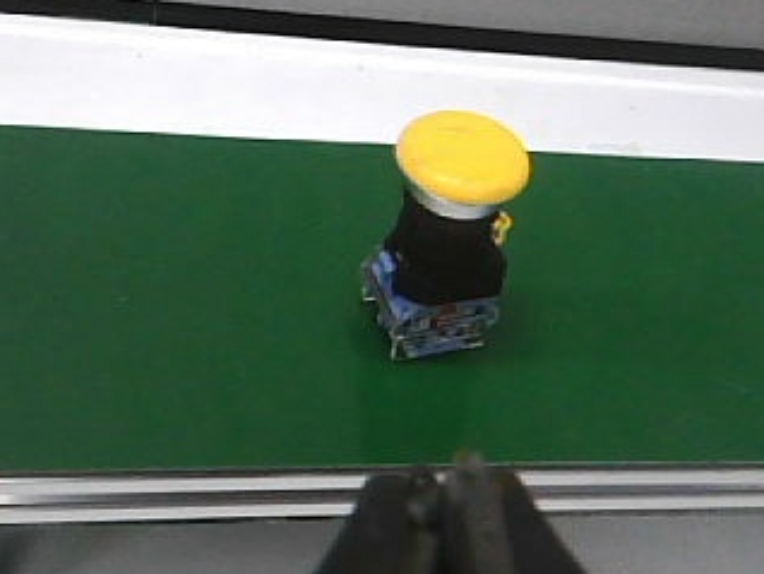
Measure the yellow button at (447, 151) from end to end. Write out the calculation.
Physical size ≈ 3.7 cm
Endpoints: (402, 137), (528, 178)
Size in pixels = √((528 - 402)² + (178 - 137)²) = 133 px
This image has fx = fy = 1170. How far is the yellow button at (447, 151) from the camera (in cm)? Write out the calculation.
Distance from the camera = focal length × physical size / size in pixels = 1170 × 3.7 / 133 = 32.5 cm
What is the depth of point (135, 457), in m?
0.318
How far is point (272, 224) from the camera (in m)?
0.397
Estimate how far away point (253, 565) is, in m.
0.380
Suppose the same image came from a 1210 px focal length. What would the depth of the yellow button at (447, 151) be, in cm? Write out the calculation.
Distance from the camera = focal length × physical size / size in pixels = 1210 × 3.7 / 133 = 33.7 cm
